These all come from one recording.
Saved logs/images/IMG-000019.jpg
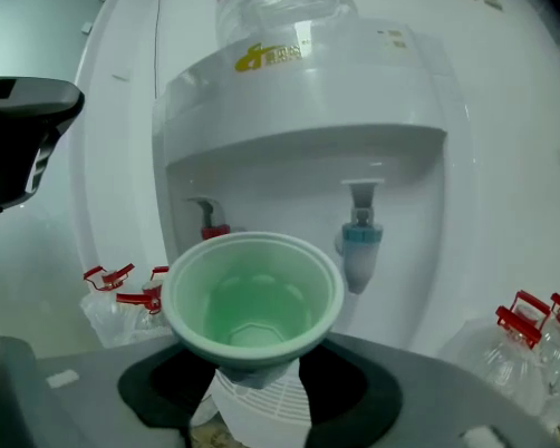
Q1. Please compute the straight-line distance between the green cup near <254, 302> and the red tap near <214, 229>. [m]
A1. 0.064

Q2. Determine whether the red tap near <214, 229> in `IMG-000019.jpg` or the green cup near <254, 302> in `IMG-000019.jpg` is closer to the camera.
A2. green cup

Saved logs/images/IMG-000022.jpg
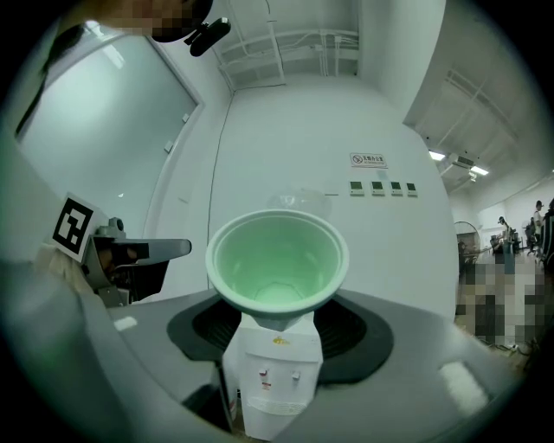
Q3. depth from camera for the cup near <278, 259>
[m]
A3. 0.108

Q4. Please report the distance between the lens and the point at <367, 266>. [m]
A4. 0.584

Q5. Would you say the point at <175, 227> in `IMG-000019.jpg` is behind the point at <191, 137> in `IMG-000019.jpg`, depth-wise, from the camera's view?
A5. Yes.

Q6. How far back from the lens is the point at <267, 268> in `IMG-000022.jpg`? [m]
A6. 0.109

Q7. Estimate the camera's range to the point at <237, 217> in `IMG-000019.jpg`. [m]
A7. 0.169

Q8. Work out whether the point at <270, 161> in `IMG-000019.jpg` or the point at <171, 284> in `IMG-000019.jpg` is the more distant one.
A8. point at <270, 161> in `IMG-000019.jpg`

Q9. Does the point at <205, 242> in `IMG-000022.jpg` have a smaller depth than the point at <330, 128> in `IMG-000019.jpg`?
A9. No.

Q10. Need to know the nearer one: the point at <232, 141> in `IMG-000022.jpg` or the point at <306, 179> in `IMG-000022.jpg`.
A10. point at <306, 179> in `IMG-000022.jpg`

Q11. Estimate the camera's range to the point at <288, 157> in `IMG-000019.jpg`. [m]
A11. 0.141

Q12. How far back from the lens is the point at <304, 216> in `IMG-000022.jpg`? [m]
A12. 0.096

